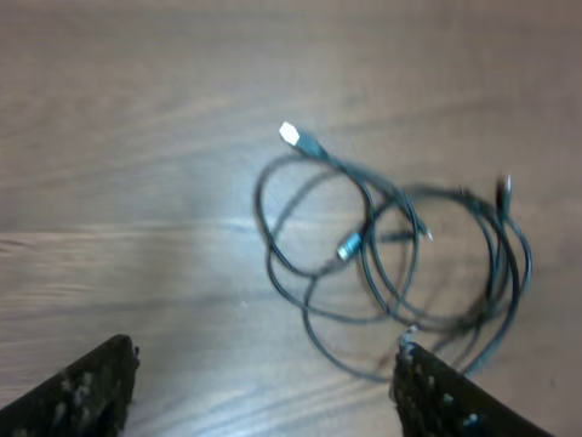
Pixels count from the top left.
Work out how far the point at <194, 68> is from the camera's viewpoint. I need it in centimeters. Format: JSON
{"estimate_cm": 38.6}

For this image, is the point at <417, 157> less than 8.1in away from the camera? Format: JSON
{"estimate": false}

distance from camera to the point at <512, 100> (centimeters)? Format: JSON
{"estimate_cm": 46.1}

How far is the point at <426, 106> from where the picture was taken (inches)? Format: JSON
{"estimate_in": 17.2}

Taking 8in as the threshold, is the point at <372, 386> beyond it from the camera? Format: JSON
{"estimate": true}

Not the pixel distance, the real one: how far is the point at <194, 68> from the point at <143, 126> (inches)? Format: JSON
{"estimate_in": 3.0}

